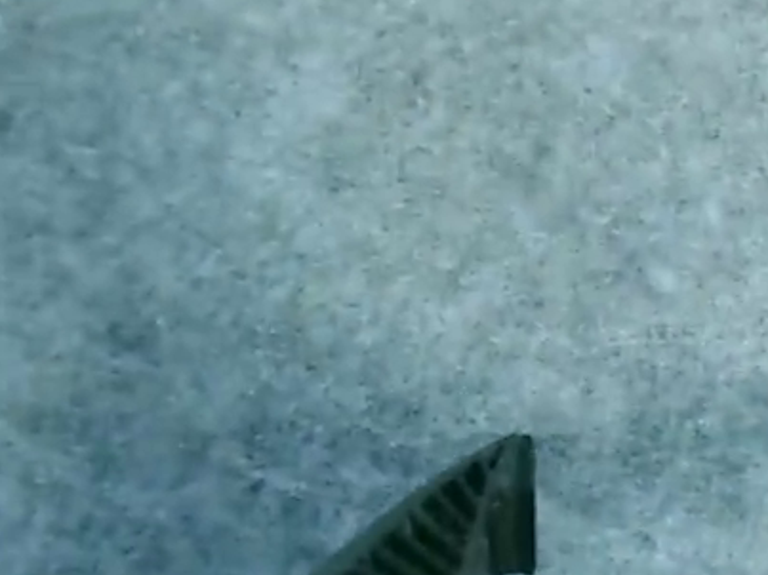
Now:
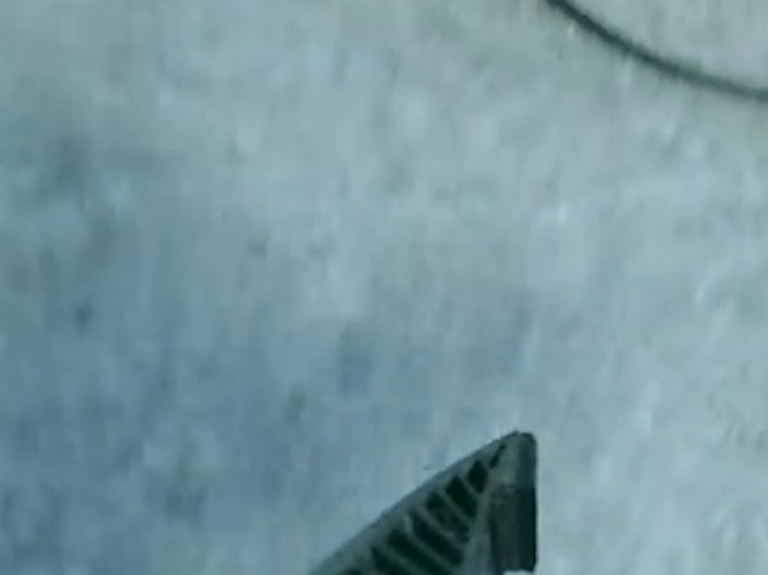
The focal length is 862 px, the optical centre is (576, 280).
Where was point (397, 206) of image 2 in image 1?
out of view
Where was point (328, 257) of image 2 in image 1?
[310, 50]
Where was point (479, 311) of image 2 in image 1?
[495, 108]
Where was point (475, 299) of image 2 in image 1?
[490, 95]
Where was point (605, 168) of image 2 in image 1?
out of view
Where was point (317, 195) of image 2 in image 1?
out of view
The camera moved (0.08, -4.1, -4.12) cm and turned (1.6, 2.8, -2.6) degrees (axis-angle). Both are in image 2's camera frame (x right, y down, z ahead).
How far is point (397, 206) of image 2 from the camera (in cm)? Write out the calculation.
Match in image 1: out of view, so can't triangulate
Estimated depth: about 23.3 cm
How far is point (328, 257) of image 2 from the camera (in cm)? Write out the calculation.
Match in image 1: (310, 50)
Lens distortion: small
With the camera's turn undone = (310, 50) rotated by (-1.6, -2.8, 2.6) degrees = (276, 59)
Shift in y = 59 - 257 = -198 px
Pixels from centre = 59 - 280 = -221 px
Depth = (focal length * move down - pixels from centre * move ahead) / shift = (862 * (-4.1) - (-221) * (-4.12)) / (-198) = (-3534.2 - 910.52) / (-198) = -4444.72 / (-198) = 22.4 cm
